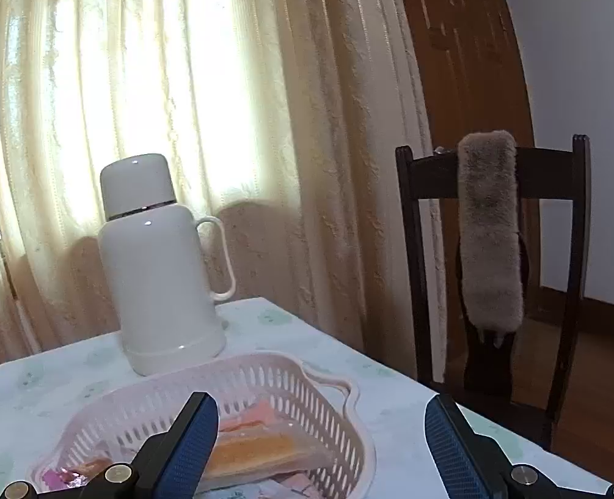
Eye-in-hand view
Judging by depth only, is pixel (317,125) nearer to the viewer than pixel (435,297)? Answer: yep
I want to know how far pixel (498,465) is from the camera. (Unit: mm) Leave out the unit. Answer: 68
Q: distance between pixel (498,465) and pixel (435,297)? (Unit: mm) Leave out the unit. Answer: 1268
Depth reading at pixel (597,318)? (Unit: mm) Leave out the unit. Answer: 1600
